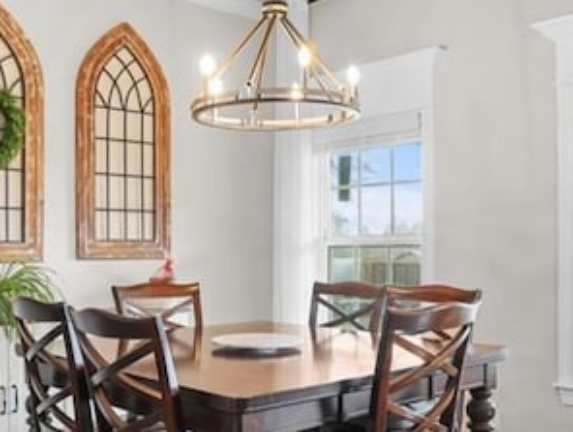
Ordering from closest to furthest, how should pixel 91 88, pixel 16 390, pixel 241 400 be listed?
pixel 241 400
pixel 16 390
pixel 91 88

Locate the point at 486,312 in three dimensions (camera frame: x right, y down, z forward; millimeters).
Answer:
(1025, 503, 3992)

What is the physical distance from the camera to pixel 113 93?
4426mm

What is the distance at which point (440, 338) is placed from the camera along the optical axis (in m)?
2.78

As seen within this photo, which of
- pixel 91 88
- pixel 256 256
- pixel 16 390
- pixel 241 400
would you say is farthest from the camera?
pixel 256 256

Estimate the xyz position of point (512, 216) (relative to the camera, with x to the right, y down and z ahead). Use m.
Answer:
(1.12, 0.01, 3.92)

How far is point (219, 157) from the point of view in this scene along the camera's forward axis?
194 inches

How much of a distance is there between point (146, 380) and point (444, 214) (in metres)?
2.46

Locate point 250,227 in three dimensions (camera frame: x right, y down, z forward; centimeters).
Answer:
(-24, 8, 508)

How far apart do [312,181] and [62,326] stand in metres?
2.93

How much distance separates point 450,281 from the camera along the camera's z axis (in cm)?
416

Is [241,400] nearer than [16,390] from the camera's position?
Yes

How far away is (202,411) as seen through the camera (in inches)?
77.9

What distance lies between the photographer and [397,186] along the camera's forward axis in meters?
4.55

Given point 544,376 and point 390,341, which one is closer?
point 390,341

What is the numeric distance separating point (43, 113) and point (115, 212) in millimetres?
687

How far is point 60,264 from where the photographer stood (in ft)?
13.6

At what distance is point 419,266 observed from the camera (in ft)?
14.4

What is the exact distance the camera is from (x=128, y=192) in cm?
447

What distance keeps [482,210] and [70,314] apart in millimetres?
2525

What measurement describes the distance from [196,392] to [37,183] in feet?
7.91

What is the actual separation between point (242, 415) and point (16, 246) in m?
2.46

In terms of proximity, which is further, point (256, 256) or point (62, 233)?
point (256, 256)
